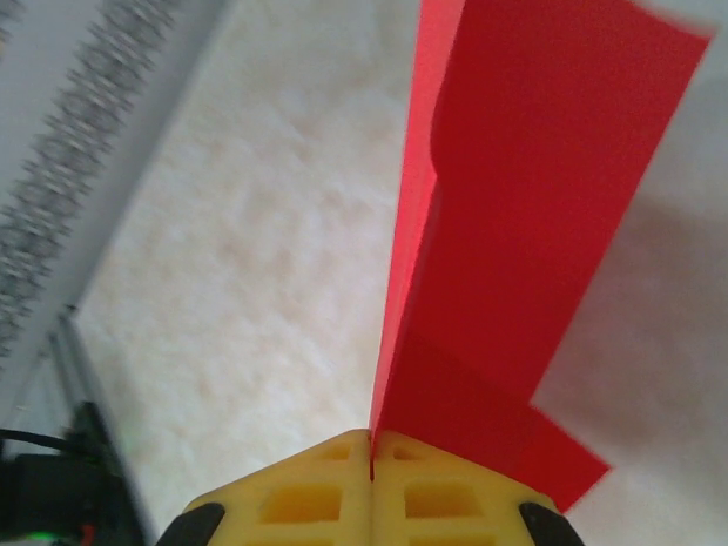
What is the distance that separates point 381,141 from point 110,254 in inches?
16.57

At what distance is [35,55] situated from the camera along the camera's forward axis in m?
0.519

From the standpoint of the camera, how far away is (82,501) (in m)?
0.356

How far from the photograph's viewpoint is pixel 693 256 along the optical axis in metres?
0.161

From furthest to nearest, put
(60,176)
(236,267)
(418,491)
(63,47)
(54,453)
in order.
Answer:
(60,176) > (63,47) > (54,453) > (236,267) > (418,491)

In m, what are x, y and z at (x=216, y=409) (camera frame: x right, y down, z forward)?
(-0.102, 0.094, 0.318)

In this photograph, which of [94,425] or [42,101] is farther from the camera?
[42,101]

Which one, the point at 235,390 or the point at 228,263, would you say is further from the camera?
the point at 228,263

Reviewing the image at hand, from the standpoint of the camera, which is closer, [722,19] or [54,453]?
[722,19]

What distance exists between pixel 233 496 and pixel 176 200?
0.463 meters

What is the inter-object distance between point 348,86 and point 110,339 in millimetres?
354

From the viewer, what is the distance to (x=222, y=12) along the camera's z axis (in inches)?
22.79

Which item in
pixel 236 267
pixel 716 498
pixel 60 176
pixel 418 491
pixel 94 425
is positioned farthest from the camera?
pixel 60 176

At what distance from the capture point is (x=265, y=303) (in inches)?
12.61

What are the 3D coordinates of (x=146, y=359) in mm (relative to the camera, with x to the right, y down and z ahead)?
(-195, 78, 412)

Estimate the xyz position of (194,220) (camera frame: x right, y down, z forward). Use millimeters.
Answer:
(-160, -50, 438)

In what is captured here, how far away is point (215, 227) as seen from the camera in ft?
1.328

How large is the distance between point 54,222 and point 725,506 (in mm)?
681

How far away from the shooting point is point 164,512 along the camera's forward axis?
1.050ft

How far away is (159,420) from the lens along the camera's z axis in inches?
14.37

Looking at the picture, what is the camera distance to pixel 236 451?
290mm

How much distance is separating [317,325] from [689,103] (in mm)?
209

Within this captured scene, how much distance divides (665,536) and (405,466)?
123 millimetres
